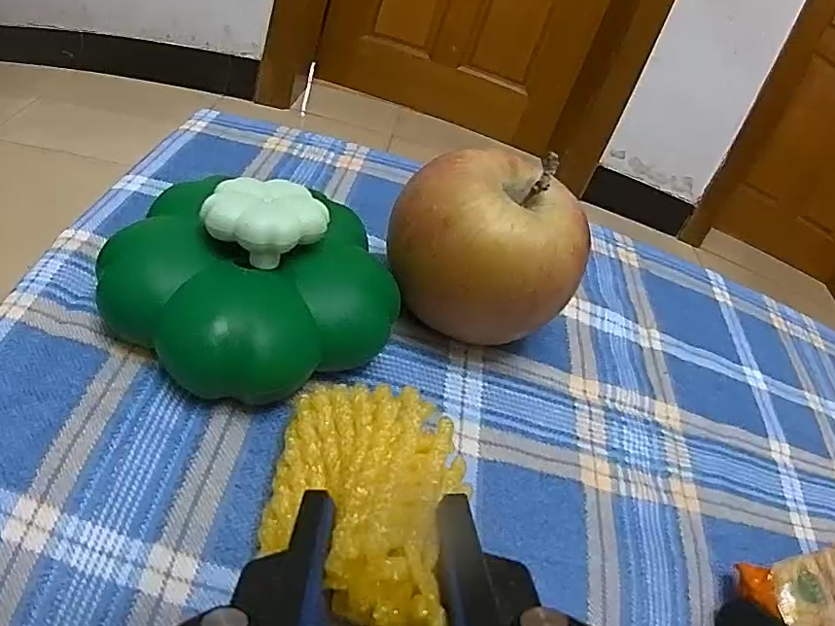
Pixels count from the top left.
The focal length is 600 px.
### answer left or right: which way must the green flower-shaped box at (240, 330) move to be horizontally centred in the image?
right

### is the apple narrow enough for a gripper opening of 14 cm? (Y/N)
Y

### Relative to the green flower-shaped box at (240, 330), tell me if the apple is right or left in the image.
right

